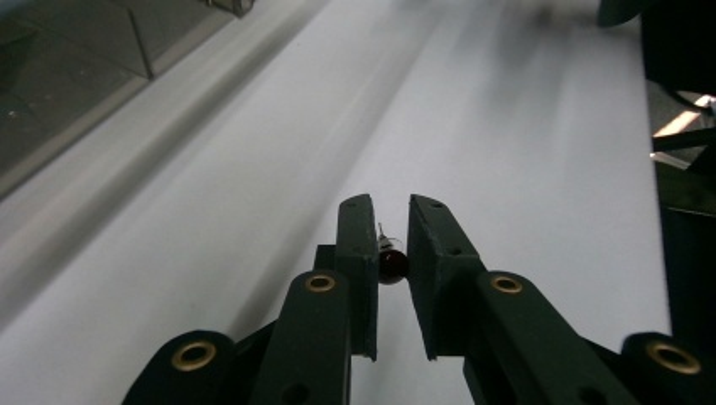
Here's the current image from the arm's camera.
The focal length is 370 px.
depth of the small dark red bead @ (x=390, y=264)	100 millimetres
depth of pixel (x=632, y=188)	190 millimetres
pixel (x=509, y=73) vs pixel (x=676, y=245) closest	pixel (x=509, y=73)
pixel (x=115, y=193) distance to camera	145 millimetres
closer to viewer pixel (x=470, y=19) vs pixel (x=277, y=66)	pixel (x=277, y=66)
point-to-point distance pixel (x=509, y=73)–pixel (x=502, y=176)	84 millimetres
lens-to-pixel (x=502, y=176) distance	181 millimetres
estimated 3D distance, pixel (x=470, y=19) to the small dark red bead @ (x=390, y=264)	218 millimetres
